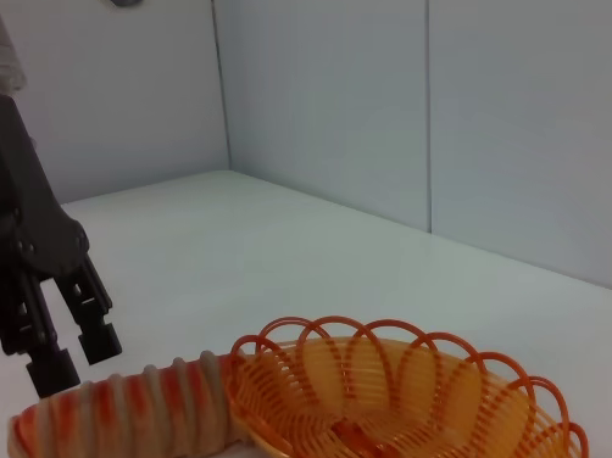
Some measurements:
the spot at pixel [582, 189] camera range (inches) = 22
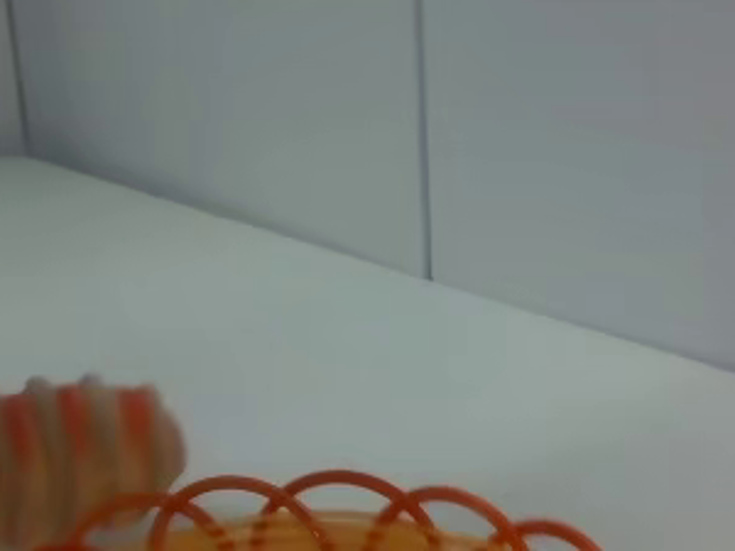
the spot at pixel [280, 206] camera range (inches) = 32
